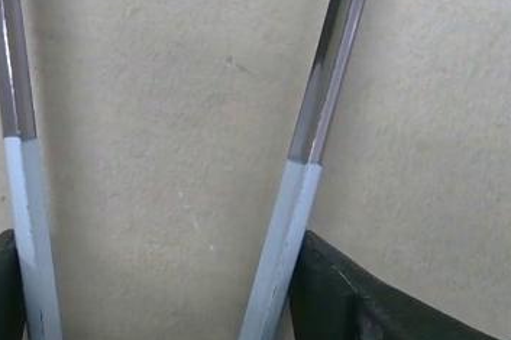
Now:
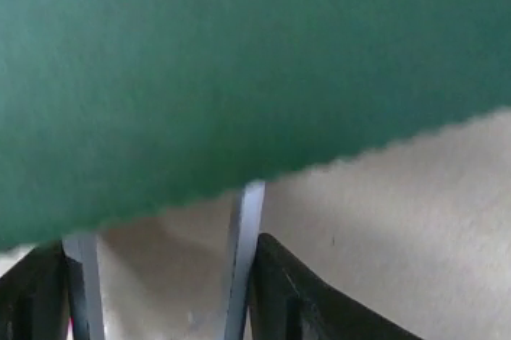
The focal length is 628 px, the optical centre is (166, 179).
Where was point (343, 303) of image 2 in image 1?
on the gripper
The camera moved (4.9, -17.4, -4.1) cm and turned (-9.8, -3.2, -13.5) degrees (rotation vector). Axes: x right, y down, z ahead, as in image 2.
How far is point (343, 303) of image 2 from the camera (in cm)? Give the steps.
In image 1: it moves with the camera, so can't triangulate
Estimated depth ~ 10.0 cm
